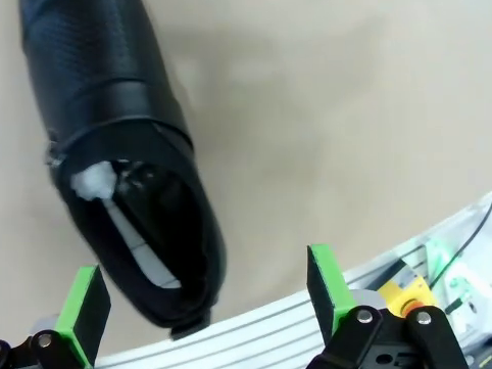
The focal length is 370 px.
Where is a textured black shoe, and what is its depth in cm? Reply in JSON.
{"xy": [67, 32], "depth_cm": 19.0}
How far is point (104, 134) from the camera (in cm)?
16.6
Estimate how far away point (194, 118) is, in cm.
25.7
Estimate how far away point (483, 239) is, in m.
0.418
